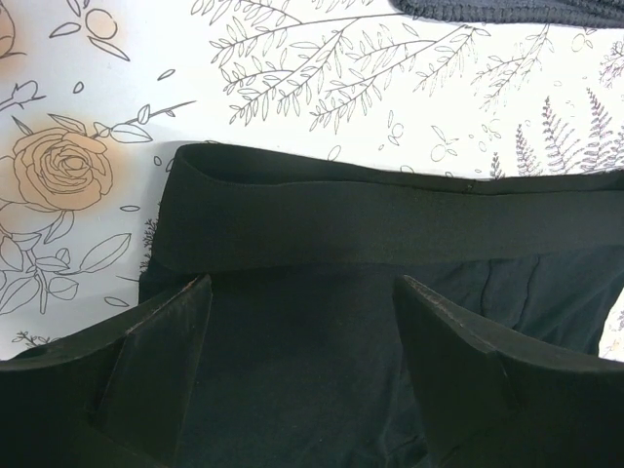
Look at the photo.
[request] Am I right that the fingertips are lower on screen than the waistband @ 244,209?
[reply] Yes.
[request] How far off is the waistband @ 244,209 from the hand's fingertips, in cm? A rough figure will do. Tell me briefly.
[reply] Straight-line range from the fingertips to the waistband @ 244,209: 4 centimetres.
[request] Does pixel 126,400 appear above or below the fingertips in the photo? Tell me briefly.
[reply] In the photo, pixel 126,400 is below the fingertips.
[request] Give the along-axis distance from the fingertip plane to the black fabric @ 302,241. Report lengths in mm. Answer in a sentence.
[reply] The approach-axis offset between the TCP and the black fabric @ 302,241 is 17 millimetres.
